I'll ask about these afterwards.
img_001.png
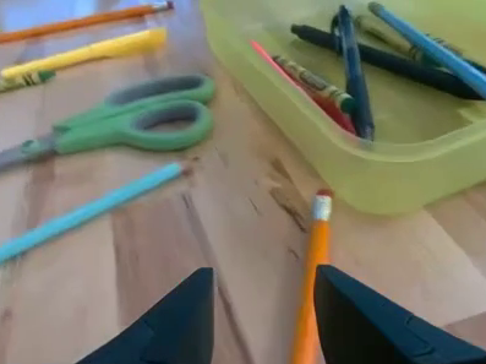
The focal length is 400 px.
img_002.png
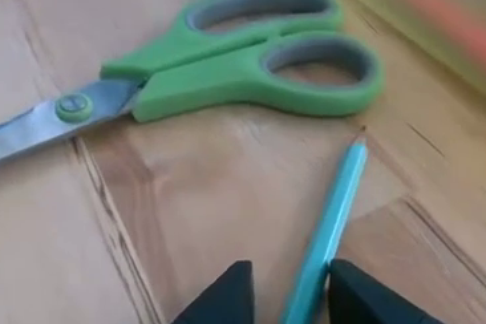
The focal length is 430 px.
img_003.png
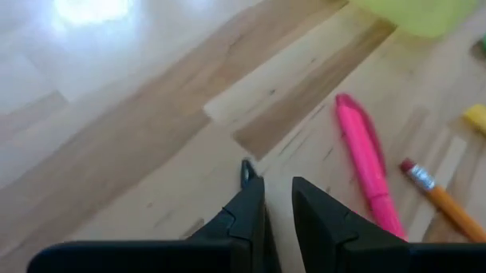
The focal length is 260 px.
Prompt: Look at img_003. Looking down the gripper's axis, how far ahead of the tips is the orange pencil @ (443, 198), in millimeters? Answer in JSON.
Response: {"value_mm": 24}

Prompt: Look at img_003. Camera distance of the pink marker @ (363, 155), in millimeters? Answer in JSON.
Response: {"value_mm": 136}

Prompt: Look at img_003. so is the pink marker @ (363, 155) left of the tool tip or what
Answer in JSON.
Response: {"value": false}

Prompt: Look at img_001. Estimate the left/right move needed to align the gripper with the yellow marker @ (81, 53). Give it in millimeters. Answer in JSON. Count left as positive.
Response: {"left_mm": 129}

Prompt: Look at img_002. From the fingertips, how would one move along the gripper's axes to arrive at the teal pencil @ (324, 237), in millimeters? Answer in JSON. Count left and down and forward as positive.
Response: {"left_mm": -9, "down_mm": -10, "forward_mm": 4}

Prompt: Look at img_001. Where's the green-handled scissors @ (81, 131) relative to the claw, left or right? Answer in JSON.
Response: {"value": "left"}

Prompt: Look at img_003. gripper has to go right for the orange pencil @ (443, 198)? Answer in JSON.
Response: {"value": true}

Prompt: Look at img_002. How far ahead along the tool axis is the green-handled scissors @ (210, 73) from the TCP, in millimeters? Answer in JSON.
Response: {"value_mm": 50}

